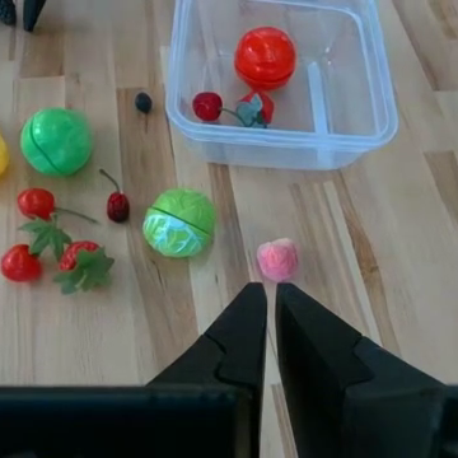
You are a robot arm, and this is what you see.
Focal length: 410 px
Which way should the plain green ball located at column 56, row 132 slide to reach the farther side edge of the photo, right or left? right
Scanning upward from the bottom edge of the image, which of the round red fruit located at column 20, row 266 or the plain green ball do you hit last? the plain green ball
Would a gripper entering from the right border of the photo reach the plain green ball sooner than one entering from the left border? no
For the sentence 'the round red fruit located at column 20, row 266 is ___ than the plain green ball', which word would give a wrong statement, bigger or smaller? bigger
